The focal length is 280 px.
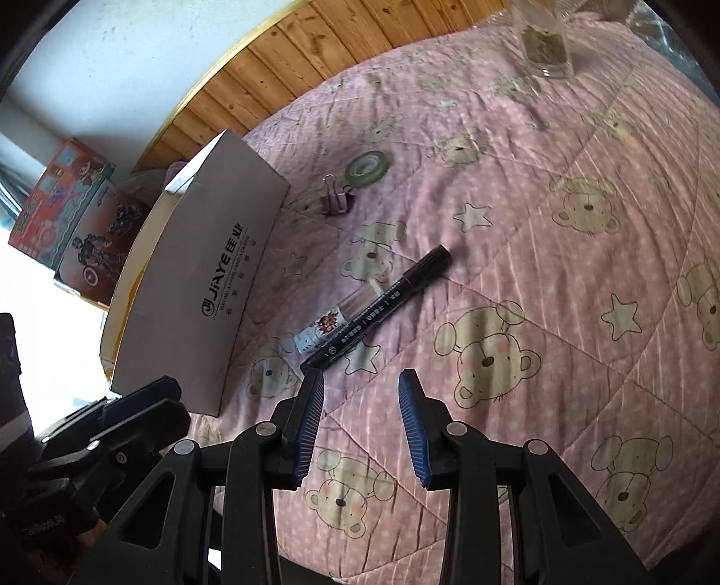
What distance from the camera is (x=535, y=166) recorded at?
0.173m

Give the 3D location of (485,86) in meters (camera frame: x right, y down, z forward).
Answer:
(0.151, -0.253, 0.243)

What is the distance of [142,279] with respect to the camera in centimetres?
18.4

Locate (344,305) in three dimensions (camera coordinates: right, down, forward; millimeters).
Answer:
(-12, 10, 214)

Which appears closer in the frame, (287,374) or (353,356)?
(353,356)

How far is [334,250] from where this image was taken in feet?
0.812

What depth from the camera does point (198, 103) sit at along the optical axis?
54.3cm

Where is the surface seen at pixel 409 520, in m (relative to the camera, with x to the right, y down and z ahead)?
(0.030, 0.134, 0.121)

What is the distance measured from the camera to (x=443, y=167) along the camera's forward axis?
0.722 feet

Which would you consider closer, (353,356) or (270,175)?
(353,356)

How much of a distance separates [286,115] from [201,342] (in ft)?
1.826

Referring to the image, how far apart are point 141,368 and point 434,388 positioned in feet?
0.765

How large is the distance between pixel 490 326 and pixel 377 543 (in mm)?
156

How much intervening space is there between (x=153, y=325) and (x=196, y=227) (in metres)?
0.103

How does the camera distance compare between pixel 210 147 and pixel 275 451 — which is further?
pixel 210 147

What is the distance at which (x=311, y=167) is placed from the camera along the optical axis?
34.0 centimetres

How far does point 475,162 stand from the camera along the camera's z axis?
0.206 meters

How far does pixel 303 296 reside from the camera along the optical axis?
0.243 meters

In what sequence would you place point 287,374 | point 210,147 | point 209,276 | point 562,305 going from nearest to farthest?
point 562,305, point 287,374, point 209,276, point 210,147

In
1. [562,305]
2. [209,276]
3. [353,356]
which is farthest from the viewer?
[209,276]

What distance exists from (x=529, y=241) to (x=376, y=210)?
0.437 feet

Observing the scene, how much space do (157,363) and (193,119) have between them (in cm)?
76.7

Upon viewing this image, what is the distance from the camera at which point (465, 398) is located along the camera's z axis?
0.141 m
